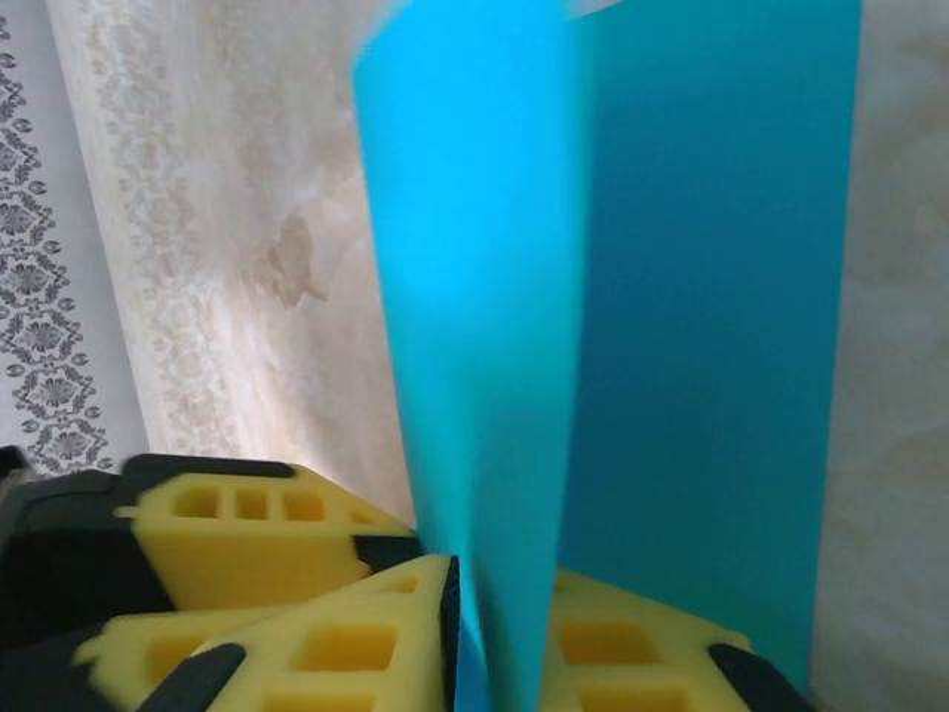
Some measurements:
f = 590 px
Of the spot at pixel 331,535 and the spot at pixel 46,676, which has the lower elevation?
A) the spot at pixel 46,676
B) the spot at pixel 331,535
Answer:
B
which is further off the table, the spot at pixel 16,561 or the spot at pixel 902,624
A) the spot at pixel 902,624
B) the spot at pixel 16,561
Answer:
B
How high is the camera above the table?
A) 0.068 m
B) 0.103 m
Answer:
A
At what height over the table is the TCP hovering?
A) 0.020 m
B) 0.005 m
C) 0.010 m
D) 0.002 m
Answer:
A
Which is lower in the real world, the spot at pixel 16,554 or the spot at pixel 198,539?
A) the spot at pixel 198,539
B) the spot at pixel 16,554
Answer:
A
